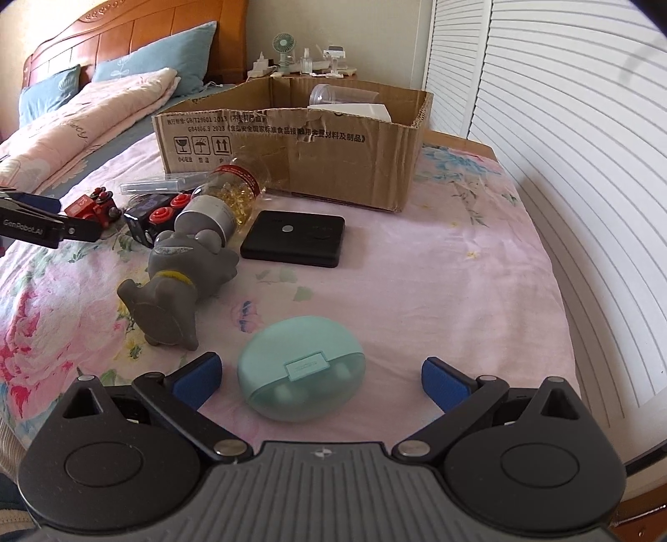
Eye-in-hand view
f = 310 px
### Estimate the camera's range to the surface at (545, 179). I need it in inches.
14.9 inches

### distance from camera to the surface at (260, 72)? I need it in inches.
42.7 inches

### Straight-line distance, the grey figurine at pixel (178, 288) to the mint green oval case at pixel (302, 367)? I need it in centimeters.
7.3 centimeters

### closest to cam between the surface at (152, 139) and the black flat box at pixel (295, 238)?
the black flat box at pixel (295, 238)

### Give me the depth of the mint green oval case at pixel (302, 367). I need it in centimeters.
12.8 centimeters

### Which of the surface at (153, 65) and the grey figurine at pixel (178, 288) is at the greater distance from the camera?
the surface at (153, 65)

